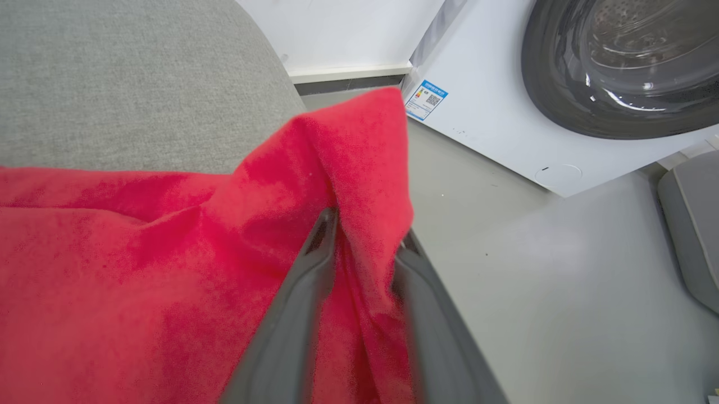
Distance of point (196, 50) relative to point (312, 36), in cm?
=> Somewhere around 40.7 cm.
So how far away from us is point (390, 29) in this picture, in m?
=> I'd say 0.617 m.
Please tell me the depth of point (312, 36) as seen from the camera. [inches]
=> Point (312, 36) sits about 21.0 in away.
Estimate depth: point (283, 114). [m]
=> It's 0.205 m away.
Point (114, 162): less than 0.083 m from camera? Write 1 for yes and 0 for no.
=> 0
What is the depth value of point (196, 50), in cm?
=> Roughly 19.0 cm from the viewpoint.
